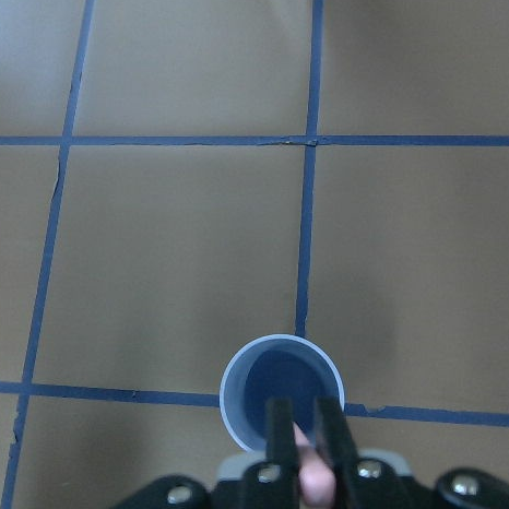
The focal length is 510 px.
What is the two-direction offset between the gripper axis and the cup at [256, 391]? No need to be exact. 20 mm to the left / 81 mm down
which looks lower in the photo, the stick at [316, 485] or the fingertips the stick at [316, 485]
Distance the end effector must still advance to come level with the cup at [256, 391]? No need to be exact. ~229 mm
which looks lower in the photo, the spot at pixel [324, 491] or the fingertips the spot at pixel [324, 491]
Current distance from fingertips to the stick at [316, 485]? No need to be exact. ~35 mm
